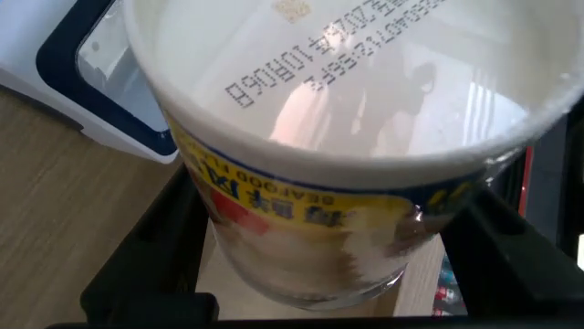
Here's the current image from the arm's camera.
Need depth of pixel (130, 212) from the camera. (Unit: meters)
0.277 m.
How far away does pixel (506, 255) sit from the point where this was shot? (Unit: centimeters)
7.3 cm.
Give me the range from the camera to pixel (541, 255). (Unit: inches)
2.8 in.
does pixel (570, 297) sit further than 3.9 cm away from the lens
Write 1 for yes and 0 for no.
1
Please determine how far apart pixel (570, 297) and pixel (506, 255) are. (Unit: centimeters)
1.3 cm.
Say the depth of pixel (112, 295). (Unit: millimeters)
68 mm.
